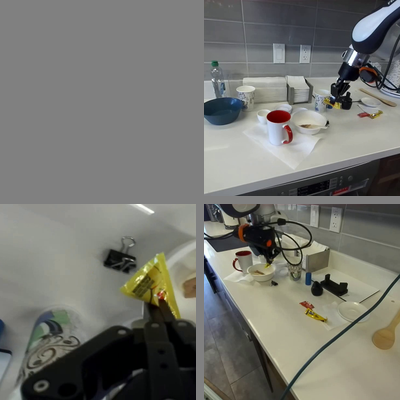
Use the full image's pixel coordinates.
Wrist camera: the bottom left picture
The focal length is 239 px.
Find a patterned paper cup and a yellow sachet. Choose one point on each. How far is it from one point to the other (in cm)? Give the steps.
Patterned paper cup: pixel (49, 341), depth ≈ 23.7 cm
Yellow sachet: pixel (153, 279), depth ≈ 15.6 cm
Offset in the image plane ≈ 10.7 cm
Depth offset = 23.7 − 15.6 = 8.1 cm
Total distance = √(offset in the image plane² + depth offset²) = √(10.7² + 8.1²) = 13.4 cm
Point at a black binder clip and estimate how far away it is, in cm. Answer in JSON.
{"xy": [119, 260], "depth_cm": 27.0}
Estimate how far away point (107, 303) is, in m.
0.310
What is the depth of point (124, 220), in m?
0.255
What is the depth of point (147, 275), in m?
0.154
